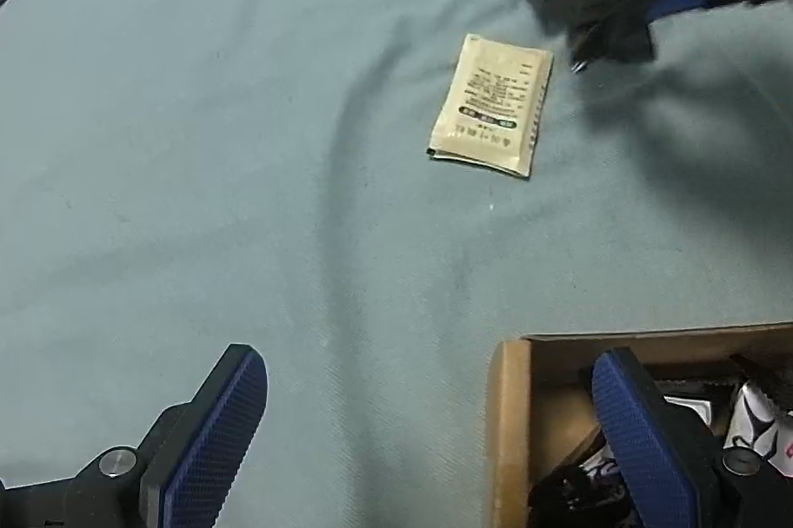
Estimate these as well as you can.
Operator: Looking at the tan sachet, how wide is it?
A. 4.5 centimetres B. 2.6 centimetres
Robot: A
Operator: Say the depth of the teal bedsheet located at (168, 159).
A. 18.4 centimetres B. 8.6 centimetres C. 27.0 centimetres D. 12.6 centimetres
Robot: C
Operator: I want to know how far the brown cardboard box is from the camera.
A. 8.1 centimetres B. 11.6 centimetres
Robot: B
Operator: What distance separates the tan sachet from the camera?
A. 36.8 centimetres B. 24.7 centimetres
Robot: B
